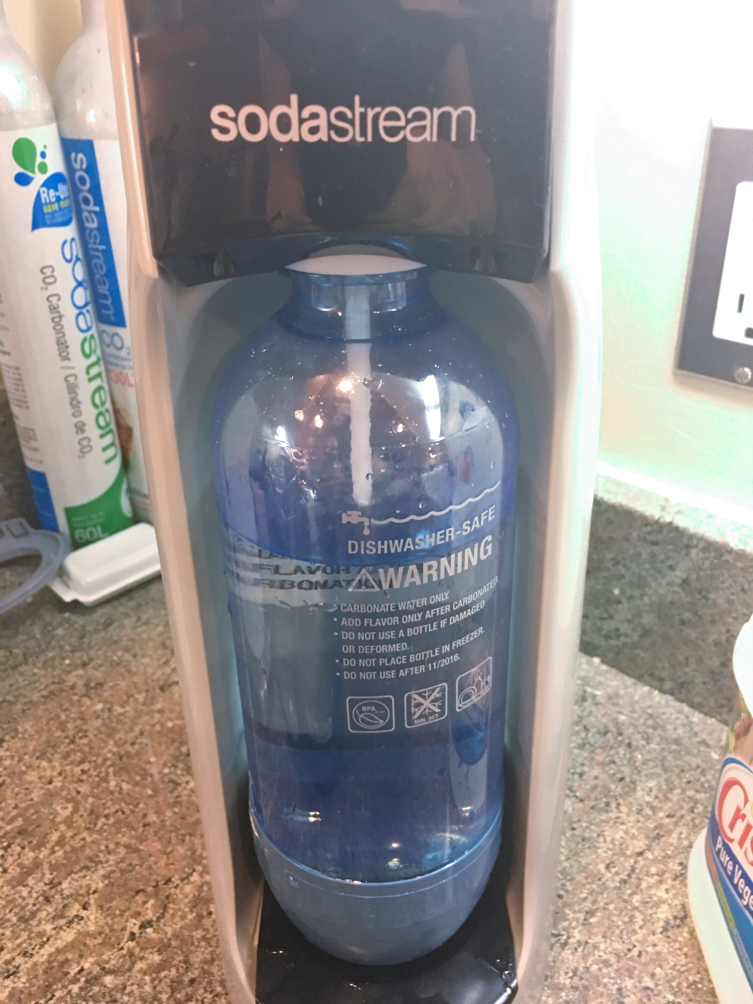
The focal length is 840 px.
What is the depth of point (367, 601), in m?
0.217
